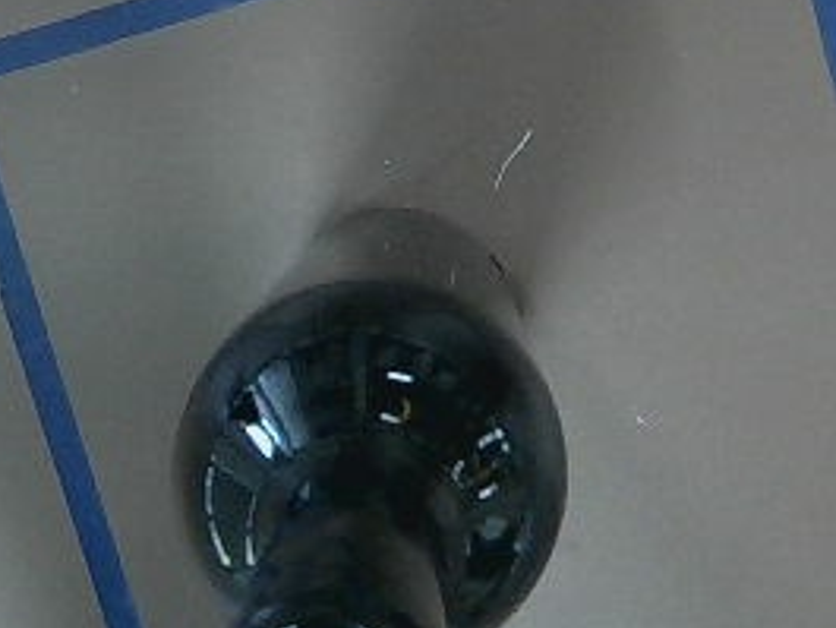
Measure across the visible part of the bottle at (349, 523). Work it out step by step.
True size: about 6.5 cm
Endpoints: (200, 542), (563, 496)
Size in pixels = sqrt((563 - 200)^2 + (542 - 496)^2) = 366 px
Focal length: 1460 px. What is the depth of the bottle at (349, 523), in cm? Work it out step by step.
Distance = focal length * true size / size in pixels = 1460 * 6.5 / 366 = 25.9 cm
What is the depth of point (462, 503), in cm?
24.4
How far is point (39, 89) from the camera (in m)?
0.408
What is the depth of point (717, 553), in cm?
41.6
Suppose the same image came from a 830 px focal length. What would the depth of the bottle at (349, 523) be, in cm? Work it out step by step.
Distance = focal length * true size / size in pixels = 830 * 6.5 / 366 = 14.7 cm
